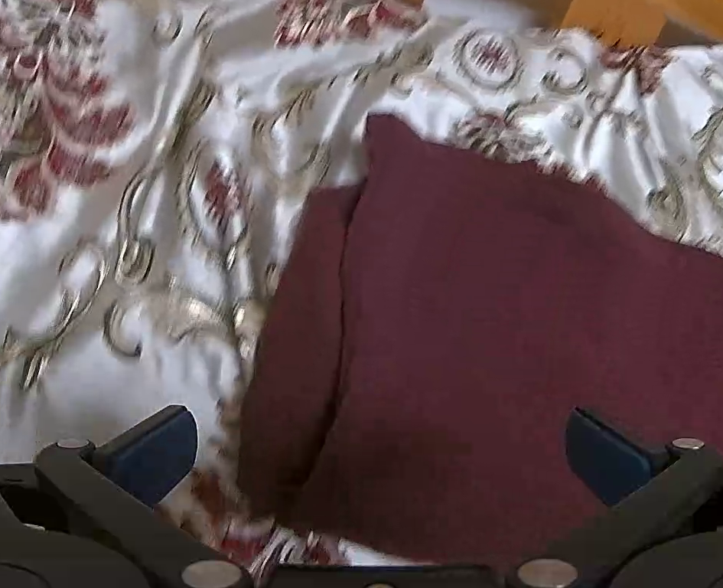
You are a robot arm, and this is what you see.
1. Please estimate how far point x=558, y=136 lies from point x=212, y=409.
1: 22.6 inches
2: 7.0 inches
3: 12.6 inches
3
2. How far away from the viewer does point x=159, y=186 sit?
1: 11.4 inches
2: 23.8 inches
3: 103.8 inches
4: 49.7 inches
1
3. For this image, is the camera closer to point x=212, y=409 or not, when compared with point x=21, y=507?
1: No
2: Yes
1
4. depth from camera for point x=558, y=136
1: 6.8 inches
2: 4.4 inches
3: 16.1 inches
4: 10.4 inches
3
